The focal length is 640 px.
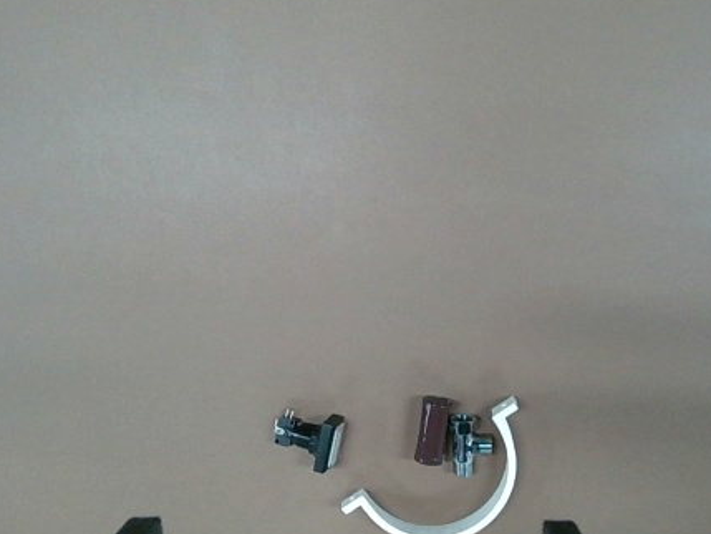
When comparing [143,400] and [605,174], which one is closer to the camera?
[605,174]

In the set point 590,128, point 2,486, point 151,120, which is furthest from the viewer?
point 2,486

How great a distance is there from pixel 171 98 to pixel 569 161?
1.206ft

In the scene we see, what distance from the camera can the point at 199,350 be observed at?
2.065 feet

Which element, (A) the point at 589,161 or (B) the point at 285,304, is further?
(B) the point at 285,304

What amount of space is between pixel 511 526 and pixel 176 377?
1.188ft

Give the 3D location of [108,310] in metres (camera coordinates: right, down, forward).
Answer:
(-0.239, 0.044, 0.636)

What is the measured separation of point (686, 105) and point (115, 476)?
0.652 metres

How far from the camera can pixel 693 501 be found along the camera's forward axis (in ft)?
1.942

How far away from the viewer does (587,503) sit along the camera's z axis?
602 mm

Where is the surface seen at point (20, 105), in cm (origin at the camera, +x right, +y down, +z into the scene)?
(-31.1, -14.9, 62.6)

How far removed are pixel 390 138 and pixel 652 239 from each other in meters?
0.257

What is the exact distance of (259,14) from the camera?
59.6 cm

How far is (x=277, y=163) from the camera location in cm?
60.6

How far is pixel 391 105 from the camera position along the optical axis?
59.0 centimetres

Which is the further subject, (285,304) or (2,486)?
(2,486)

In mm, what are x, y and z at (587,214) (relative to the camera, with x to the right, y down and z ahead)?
(212, -48, 580)

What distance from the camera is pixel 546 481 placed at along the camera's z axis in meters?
0.604

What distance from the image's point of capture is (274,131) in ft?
1.980

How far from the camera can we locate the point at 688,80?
1.841 ft

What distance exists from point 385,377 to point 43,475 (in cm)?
36.6

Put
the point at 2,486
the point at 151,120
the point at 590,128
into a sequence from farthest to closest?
1. the point at 2,486
2. the point at 151,120
3. the point at 590,128

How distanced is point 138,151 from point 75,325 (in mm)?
181
